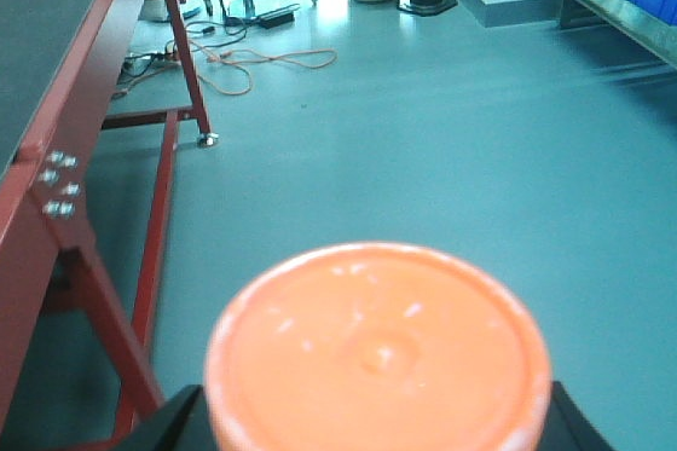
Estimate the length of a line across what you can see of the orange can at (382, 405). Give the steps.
True size ≈ 4.8 cm
Opposite edges: (209, 405), (547, 405)
Apparent size = 547 − 209 = 338 px
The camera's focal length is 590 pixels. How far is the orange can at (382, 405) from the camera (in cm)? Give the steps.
Distance = focal length × true size ÷ apparent size = 590 × 4.8 ÷ 338 = 8.4 cm
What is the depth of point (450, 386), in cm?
8.7
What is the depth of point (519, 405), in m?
0.08
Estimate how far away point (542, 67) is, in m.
2.49
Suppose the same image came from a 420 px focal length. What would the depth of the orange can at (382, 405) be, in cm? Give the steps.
Distance = focal length × true size ÷ apparent size = 420 × 4.8 ÷ 338 = 6.0 cm
